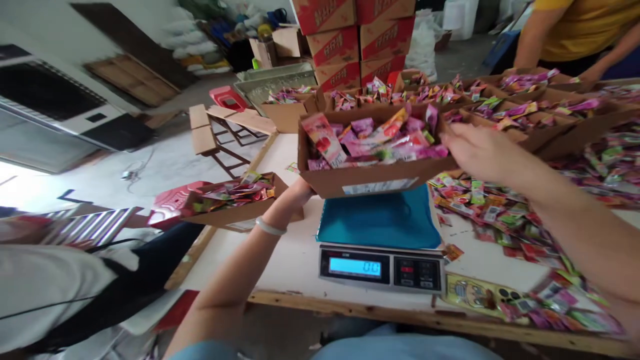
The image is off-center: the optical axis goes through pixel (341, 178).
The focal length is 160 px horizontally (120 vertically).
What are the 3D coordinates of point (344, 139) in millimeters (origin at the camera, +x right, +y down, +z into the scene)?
(4, -76, 236)

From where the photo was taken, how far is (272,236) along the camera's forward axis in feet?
0.903

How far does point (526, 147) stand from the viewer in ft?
1.240

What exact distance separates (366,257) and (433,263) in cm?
13.7

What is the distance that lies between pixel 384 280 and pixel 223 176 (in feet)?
6.214

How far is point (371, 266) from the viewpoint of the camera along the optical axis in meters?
0.354

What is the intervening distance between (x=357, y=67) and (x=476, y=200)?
2024mm

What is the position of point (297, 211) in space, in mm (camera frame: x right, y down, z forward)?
(-133, 133, 481)

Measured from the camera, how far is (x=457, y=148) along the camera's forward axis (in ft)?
0.587

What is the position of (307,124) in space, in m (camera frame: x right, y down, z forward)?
(-0.039, -0.082, 0.184)

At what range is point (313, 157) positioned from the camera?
0.219 meters

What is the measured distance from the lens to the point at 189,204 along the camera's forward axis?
0.384 metres

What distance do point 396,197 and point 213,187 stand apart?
0.506 meters

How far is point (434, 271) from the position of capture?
1.072 ft

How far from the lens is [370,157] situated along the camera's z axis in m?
0.208

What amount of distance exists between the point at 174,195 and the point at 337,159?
1.201m

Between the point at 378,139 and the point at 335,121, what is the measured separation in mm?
81

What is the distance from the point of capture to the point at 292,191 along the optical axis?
27.4 cm

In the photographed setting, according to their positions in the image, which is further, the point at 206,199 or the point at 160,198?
the point at 160,198
